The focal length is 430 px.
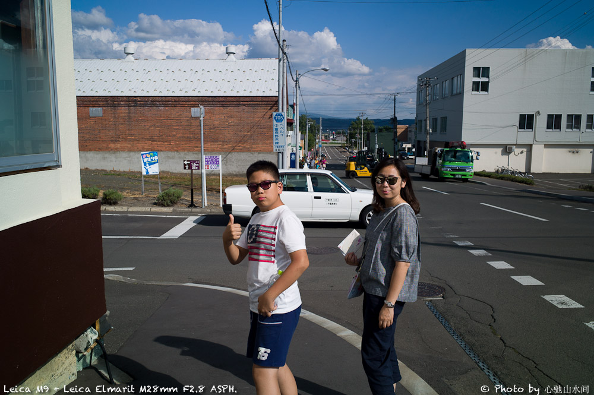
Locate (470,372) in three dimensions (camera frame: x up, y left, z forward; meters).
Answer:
(-1.57, -1.56, 3.89)

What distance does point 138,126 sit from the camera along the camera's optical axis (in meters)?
32.6

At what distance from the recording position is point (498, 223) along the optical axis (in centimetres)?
1205

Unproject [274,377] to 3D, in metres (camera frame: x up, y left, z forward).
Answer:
(-1.12, 0.14, 2.70)

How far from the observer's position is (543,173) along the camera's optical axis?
45.9 meters

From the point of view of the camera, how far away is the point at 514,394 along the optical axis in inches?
140

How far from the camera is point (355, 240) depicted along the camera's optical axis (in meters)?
3.37

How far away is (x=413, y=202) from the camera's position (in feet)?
10.3

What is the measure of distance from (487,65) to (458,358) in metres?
48.1

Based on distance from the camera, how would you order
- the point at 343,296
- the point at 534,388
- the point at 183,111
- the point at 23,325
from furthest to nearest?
the point at 183,111 → the point at 343,296 → the point at 534,388 → the point at 23,325

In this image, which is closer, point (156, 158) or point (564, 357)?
point (564, 357)

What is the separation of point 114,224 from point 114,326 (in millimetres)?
7771

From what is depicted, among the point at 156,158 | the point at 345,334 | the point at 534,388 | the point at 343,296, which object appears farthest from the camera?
the point at 156,158

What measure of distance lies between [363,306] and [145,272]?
511 centimetres

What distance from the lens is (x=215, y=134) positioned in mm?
32312

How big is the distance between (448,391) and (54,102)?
3.86 m

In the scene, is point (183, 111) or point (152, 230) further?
point (183, 111)

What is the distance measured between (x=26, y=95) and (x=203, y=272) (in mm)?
4678

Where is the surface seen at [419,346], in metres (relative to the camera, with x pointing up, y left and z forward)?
(-1.53, -1.26, 4.44)

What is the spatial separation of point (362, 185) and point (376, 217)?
25.7 meters

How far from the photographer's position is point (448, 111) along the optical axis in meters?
51.7

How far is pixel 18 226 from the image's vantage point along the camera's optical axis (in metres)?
2.66

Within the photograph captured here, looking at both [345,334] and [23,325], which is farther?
[345,334]
